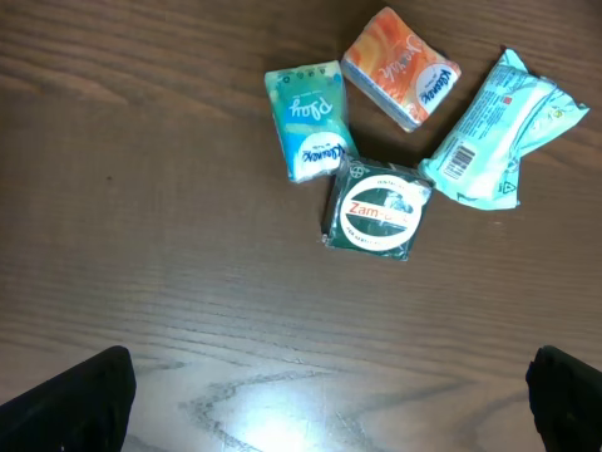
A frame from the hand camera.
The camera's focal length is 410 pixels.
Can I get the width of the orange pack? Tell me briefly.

The orange pack is approximately 7.2 centimetres in width.

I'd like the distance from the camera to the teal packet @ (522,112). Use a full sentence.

From the viewpoint of this photo, the teal packet @ (522,112) is 28.9 centimetres away.

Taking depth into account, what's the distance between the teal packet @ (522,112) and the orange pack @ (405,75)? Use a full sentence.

In the real scene, the teal packet @ (522,112) and the orange pack @ (405,75) are separated by 8.8 centimetres, point to point.

